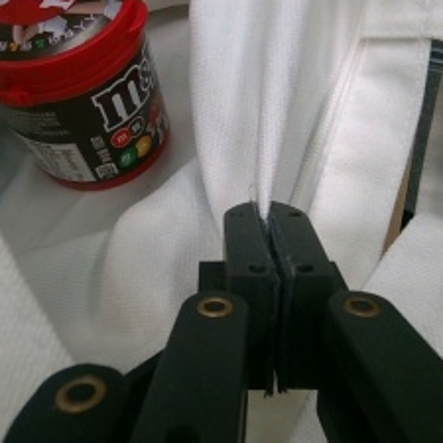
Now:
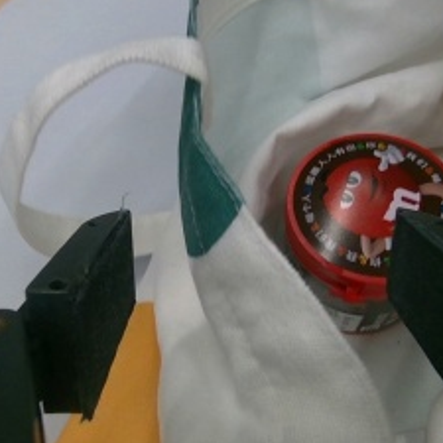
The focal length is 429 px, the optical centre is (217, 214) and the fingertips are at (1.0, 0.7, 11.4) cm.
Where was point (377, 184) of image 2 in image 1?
out of view
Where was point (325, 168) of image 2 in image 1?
out of view
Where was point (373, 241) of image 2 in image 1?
[25, 28]
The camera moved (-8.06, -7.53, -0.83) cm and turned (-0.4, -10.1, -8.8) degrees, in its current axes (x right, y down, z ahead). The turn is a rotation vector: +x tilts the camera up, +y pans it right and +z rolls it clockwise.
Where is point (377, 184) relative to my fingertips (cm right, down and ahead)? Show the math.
Match in image 1: out of view, so can't triangulate
Depth: about 15.8 cm
Right of the camera = (x - centre x) * depth / focal length = (377 - 217) * 15.8 / 429 = 5.9 cm
Down from the camera = (y - centre y) * depth / focal length = (184 - 214) * 15.8 / 429 = -1.1 cm
From the fingertips = (right, down, depth) - fingertips = (5.9, -1.1, 15.8) - (1.0, 0.7, 11.4) = (4.9, -1.8, 4.4) cm
Would the fingertips close on that exact spot? no
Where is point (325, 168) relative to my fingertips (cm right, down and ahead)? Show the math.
Match in image 1: out of view, so can't triangulate
Depth: about 16.6 cm
Right of the camera = (x - centre x) * depth / focal length = (325 - 217) * 16.6 / 429 = 4.2 cm
Down from the camera = (y - centre y) * depth / focal length = (168 - 214) * 16.6 / 429 = -1.8 cm
From the fingertips = (right, down, depth) - fingertips = (4.2, -1.8, 16.6) - (1.0, 0.7, 11.4) = (3.2, -2.5, 5.2) cm
Would the fingertips close on that exact spot? no
